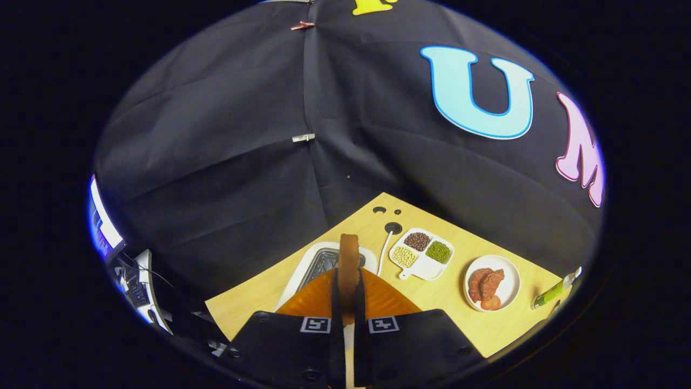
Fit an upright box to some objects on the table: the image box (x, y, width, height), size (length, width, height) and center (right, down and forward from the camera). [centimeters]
white divided plate: [389, 228, 66, 52]; [14.3, 13.1, 1.7]; [18.7, 19.3, 39.0] cm

